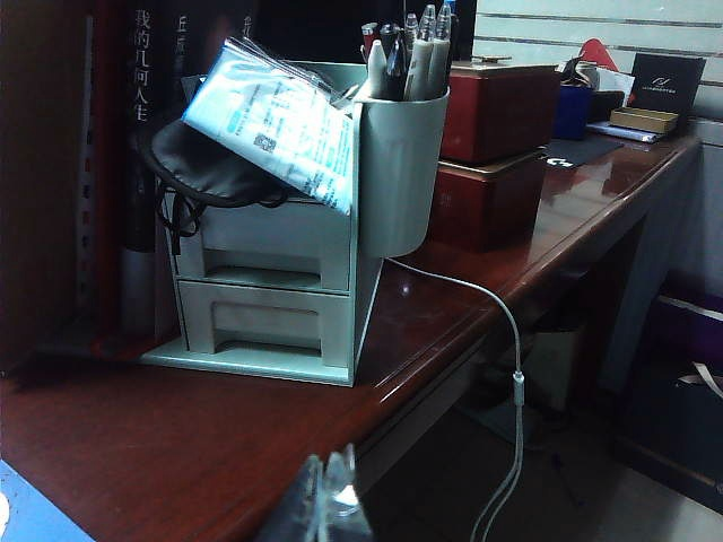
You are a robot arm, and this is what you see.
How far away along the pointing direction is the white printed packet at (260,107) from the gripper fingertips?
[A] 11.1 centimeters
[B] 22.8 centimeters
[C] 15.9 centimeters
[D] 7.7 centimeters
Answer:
[B]
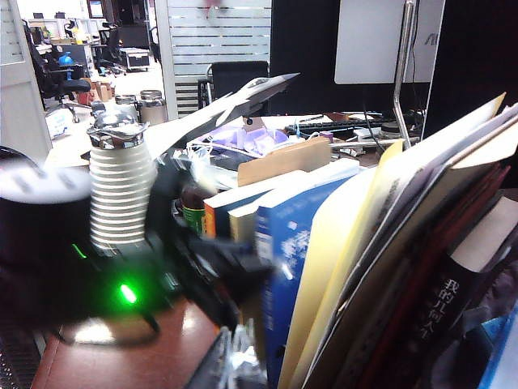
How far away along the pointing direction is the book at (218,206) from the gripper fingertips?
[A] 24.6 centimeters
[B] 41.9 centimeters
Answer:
[A]
